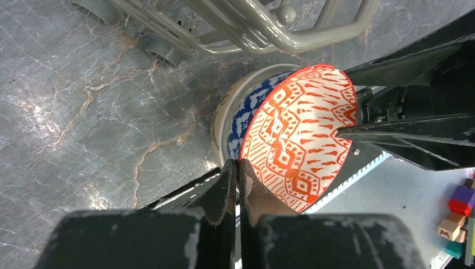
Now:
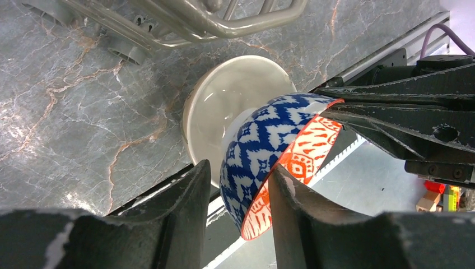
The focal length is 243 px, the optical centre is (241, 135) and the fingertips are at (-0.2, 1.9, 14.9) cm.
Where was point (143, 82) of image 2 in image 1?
[176, 84]
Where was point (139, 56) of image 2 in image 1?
[175, 58]
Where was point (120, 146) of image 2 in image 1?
[149, 147]
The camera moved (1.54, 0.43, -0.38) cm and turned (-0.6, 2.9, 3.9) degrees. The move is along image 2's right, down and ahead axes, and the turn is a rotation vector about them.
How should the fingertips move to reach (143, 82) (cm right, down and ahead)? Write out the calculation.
Same point in image 1: (176, 84)
Lens distortion: small
With the camera's turn undone = (176, 84) rotated by (0.6, -2.9, -3.9) degrees = (159, 86)
Disparity in x = 159 - 143 = 16 px
Pixels from centre = 159 - 241 = -82 px
Depth = (focal length * move right - pixels from centre * move ahead) / disparity = (243 * 1.54 - (-82) * (-0.38)) / 16 = (374.22 - 31.16) / 16 = 343.06 / 16 = 21.4 cm
Right of the camera = (x - centre x) * depth / focal length = (143 - 241) * 21.4 / 243 = -8.6 cm
Down from the camera = (y - centre y) * depth / focal length = (82 - 135) * 21.4 / 243 = -4.7 cm
Offset = (right, down, depth) - fingertips = (-8.6, -4.7, 21.4) - (-0.2, 1.9, 14.9) = (-8.4, -6.6, 6.5) cm
Between the fingers? no
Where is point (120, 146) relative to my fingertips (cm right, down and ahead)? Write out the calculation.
Same point in image 1: (149, 147)
Lens distortion: small
With the camera's turn undone = (149, 147) rotated by (0.6, -2.9, -3.9) degrees = (136, 151)
Disparity in x = 136 - 120 = 16 px
Pixels from centre = 136 - 241 = -105 px
Depth = (focal length * move right - pixels from centre * move ahead) / disparity = (243 * 1.54 - (-105) * (-0.38)) / 16 = (374.22 - 39.9) / 16 = 334.32 / 16 = 20.9 cm
Right of the camera = (x - centre x) * depth / focal length = (120 - 241) * 20.9 / 243 = -10.4 cm
Down from the camera = (y - centre y) * depth / focal length = (146 - 135) * 20.9 / 243 = 0.9 cm
Offset = (right, down, depth) - fingertips = (-10.4, 0.9, 20.9) - (-0.2, 1.9, 14.9) = (-10.2, -1.0, 6.0) cm
Between the fingers? no
